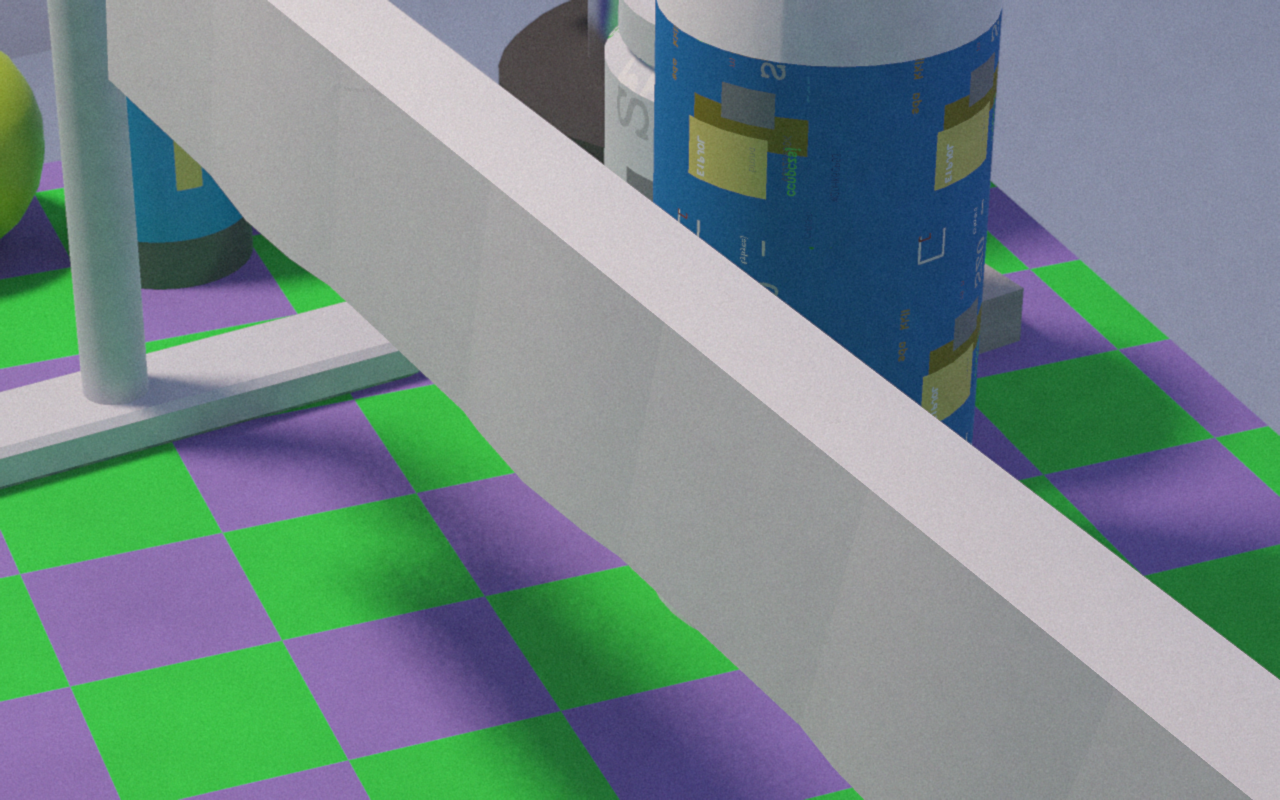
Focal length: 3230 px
Guess how far pixel (964, 398) is from the lens.
A. 28 cm
B. 17 cm
C. 45 cm
D. 74 cm
=> D. 74 cm
What's the distance from my viewpoint to pixel (55, 400)?
A. 180 cm
B. 83 cm
=> B. 83 cm
Along the viewing direction, how far away is pixel (1000, 160)?
A. 1004 cm
B. 562 cm
C. 1795 cm
D. 314 cm
=> D. 314 cm
